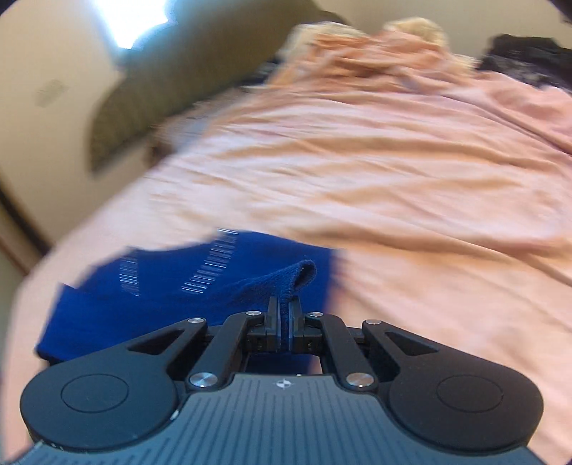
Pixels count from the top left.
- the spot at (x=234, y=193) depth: 0.402 m.
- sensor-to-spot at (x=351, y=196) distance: 0.310 m.
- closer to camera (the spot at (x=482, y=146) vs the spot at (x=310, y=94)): The spot at (x=482, y=146).
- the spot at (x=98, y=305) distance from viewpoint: 0.310 m.
